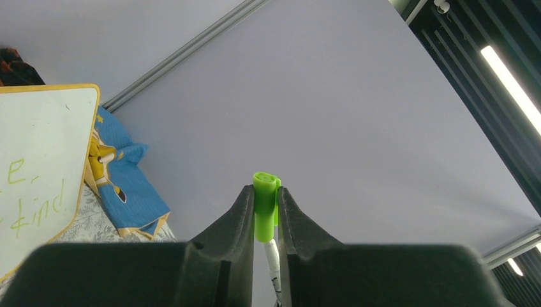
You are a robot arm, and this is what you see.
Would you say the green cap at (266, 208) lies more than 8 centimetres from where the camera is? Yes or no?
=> Yes.
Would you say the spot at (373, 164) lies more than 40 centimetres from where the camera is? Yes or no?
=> Yes.
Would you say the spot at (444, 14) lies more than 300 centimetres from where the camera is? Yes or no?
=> No.
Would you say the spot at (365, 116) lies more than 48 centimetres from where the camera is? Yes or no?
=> Yes.
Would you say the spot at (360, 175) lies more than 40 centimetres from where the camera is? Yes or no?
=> Yes.
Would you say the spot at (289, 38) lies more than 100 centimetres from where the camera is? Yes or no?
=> No.
